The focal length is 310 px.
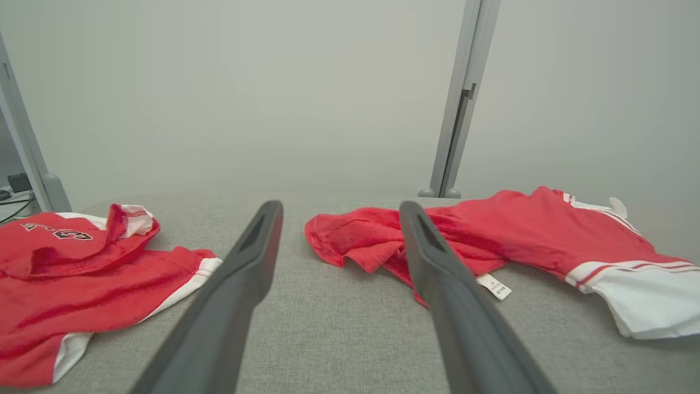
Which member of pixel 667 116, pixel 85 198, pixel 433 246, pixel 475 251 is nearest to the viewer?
pixel 433 246

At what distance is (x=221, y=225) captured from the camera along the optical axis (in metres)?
0.38

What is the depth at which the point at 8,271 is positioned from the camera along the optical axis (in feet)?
0.81

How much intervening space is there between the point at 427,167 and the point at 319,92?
316 mm

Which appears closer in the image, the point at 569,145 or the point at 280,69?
the point at 280,69

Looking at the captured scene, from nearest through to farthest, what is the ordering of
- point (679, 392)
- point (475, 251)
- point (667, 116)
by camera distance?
point (679, 392), point (475, 251), point (667, 116)

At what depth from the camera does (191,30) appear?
0.61m

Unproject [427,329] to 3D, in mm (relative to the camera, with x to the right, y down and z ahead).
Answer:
(63, 109, 254)

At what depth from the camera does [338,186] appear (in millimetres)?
779

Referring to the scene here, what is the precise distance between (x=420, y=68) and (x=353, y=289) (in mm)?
534

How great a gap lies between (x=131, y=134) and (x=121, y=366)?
67.0 cm

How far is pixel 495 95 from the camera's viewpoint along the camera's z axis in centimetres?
68.4

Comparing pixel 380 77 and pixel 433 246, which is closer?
pixel 433 246

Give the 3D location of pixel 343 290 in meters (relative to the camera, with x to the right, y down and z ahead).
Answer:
(-0.006, 0.087, 0.288)

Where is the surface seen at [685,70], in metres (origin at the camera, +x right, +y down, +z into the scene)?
(0.769, -0.288, 0.651)

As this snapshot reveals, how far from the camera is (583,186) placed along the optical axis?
79.1 centimetres

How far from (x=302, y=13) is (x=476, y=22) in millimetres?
356

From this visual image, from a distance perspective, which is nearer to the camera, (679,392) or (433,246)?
(433,246)

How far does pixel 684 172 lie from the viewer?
30.26 inches

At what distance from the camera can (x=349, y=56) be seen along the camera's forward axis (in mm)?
640

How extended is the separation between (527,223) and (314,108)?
0.50m

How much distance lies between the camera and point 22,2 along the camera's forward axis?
57.0 centimetres

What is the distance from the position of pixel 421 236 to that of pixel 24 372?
10.94 inches
